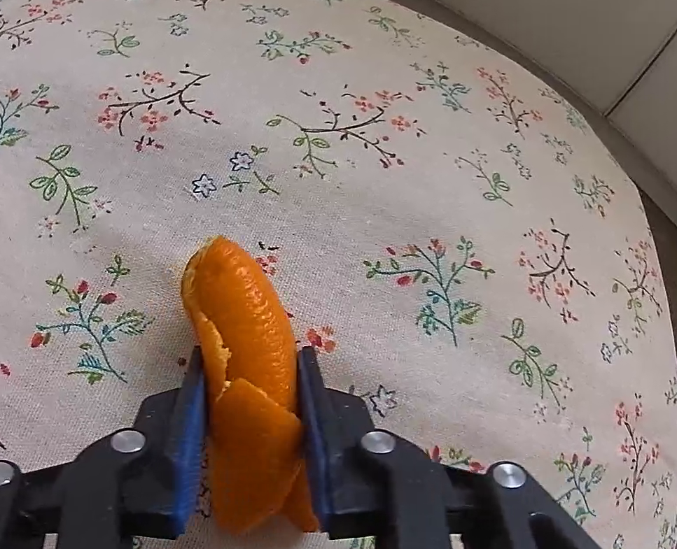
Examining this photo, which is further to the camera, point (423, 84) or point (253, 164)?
point (423, 84)

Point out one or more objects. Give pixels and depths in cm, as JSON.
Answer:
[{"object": "floral tablecloth", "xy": [117, 135], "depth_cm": 15.3}]

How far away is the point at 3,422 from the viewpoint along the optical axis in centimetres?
9.8

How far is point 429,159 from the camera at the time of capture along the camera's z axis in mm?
198

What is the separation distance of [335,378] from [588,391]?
0.414ft

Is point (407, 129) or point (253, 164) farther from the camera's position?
point (407, 129)

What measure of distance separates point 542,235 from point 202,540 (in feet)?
0.654

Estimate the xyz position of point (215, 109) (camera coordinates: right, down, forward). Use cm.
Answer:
(-5.2, -7.2, 17.2)

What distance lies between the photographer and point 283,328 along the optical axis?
4.47 inches

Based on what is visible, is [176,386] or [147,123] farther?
[147,123]

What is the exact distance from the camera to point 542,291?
0.614 feet

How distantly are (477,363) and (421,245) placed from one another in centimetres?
5.2

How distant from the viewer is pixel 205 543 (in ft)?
0.347

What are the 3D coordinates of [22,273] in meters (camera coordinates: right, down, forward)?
(-0.107, 0.001, 0.119)

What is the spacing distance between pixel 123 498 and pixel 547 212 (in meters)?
0.226

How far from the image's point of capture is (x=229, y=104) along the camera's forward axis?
17.6 centimetres

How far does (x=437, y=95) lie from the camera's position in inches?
8.90

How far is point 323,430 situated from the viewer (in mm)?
86
